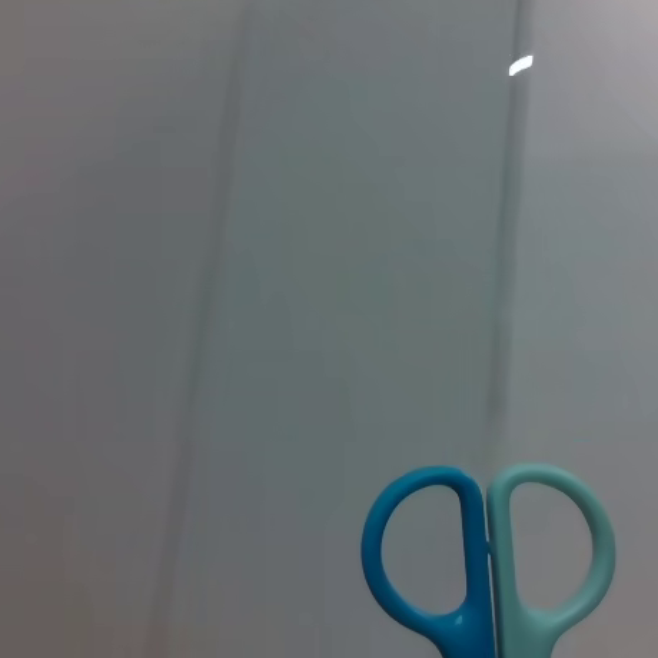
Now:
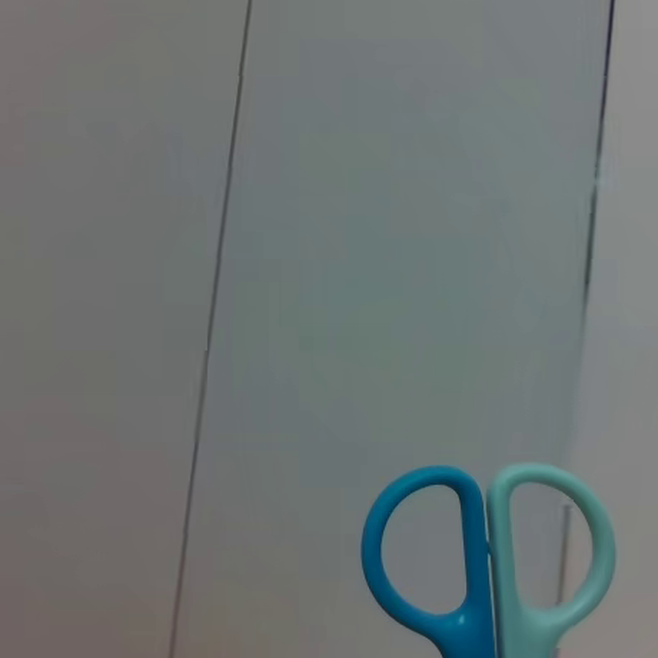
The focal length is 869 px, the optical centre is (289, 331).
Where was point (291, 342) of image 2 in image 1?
[251, 469]
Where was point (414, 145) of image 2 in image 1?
[357, 299]
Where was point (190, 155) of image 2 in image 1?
[179, 308]
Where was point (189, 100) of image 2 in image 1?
[181, 264]
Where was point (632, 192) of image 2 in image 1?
[538, 342]
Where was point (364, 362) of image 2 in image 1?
[310, 487]
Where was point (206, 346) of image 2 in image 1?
[182, 472]
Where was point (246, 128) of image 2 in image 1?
[224, 286]
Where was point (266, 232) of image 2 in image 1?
[236, 373]
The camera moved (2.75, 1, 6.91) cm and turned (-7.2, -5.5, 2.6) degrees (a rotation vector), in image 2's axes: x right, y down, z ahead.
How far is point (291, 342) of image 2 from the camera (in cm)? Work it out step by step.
Same point in image 1: (251, 469)
Lens distortion: small
Corrected for the turn = (251, 469) rotated by (7.2, 5.5, -2.6) degrees = (338, 358)
Parallax in x = 338 - 291 = 47 px
Pixels from centre = 338 - 289 = 49 px
Depth = (focal length × move right - pixels from centre × move ahead) / parallax = (869 × 2.75 - 49 × 6.91) / 47 = (2389.75 - 338.59) / 47 = 2051.16 / 47 = 43.6 cm
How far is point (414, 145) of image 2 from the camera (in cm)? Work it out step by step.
Same point in image 1: (357, 299)
Lens distortion: small
Corrected for the turn = (357, 299) rotated by (7.2, 5.5, -2.6) degrees = (439, 182)
Parallax in y = 182 - 145 = 37 px
Pixels from centre = 182 - 331 = -149 px
Depth = (focal length × move down - pixels from centre × move ahead) / parallax = (869 × 1 - (-149) × 6.91) / 37 = (869 - (-1029.59)) / 37 = 1898.59 / 37 = 51.3 cm
